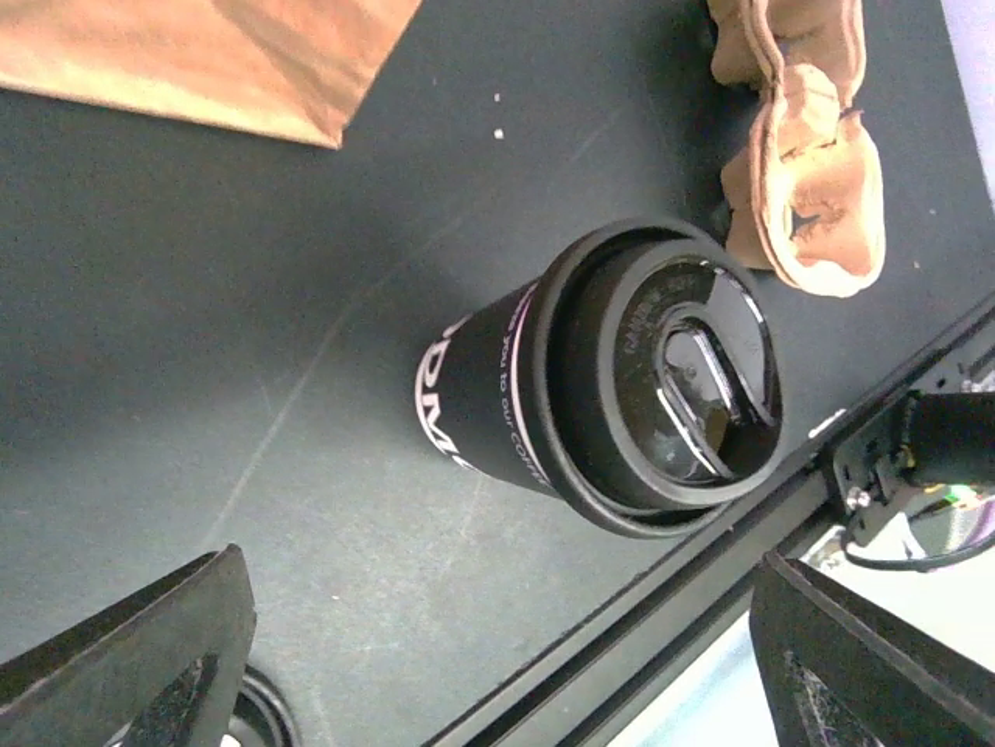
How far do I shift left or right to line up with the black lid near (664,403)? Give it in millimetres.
Approximately 40 millimetres right.

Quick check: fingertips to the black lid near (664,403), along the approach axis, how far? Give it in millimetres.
Roughly 66 millimetres.

